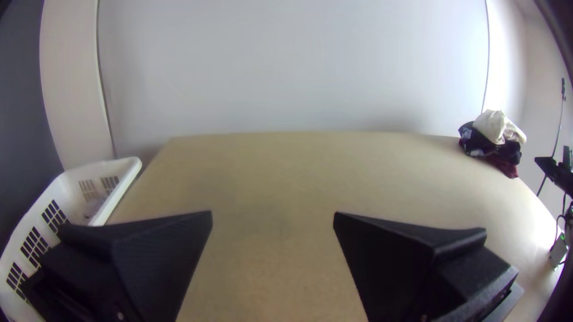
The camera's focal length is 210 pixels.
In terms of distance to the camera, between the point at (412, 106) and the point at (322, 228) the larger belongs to the point at (412, 106).
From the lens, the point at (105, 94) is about 59 centimeters away.
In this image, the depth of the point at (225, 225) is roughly 28 centimeters.
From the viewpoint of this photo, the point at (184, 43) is 54 centimeters away.
